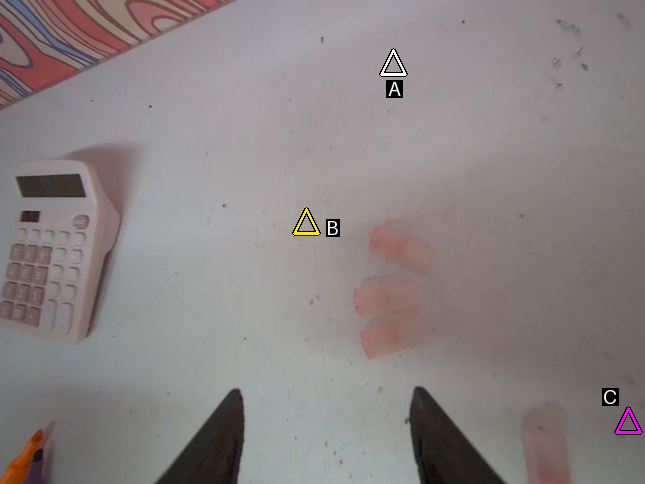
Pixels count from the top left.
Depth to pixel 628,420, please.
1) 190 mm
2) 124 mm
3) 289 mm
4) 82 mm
2
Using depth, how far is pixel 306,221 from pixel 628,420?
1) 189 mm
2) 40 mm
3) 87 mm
1
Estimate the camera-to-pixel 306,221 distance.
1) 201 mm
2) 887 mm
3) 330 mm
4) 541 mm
1
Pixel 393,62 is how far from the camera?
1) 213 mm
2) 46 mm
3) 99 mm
1
